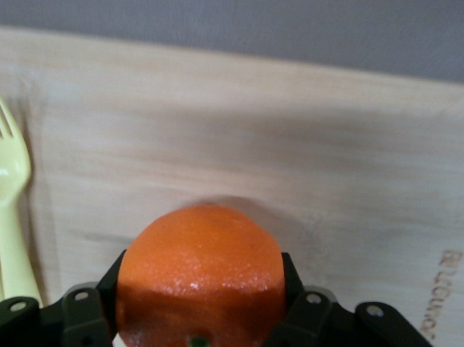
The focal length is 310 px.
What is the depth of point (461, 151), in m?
0.153
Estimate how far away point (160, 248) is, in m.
0.120
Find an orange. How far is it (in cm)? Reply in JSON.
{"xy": [201, 278], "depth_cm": 11.2}
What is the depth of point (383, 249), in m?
0.168
